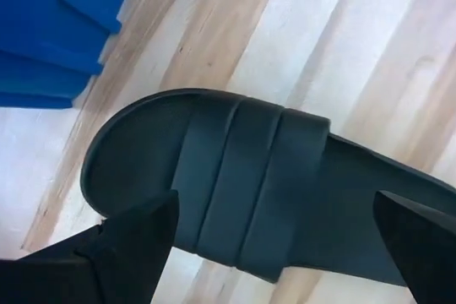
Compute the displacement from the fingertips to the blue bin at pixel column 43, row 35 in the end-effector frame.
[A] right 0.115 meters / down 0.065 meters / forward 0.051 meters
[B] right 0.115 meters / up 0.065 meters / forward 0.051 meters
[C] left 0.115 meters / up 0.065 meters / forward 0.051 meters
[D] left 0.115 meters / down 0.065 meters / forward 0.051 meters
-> [C]
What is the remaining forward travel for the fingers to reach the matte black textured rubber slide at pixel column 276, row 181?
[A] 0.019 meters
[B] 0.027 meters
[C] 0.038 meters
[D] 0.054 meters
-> [C]
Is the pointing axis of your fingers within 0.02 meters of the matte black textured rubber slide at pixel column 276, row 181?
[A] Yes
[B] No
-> [A]
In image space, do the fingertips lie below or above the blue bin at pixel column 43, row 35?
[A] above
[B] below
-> [B]
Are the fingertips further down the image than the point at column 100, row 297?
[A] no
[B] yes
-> [A]
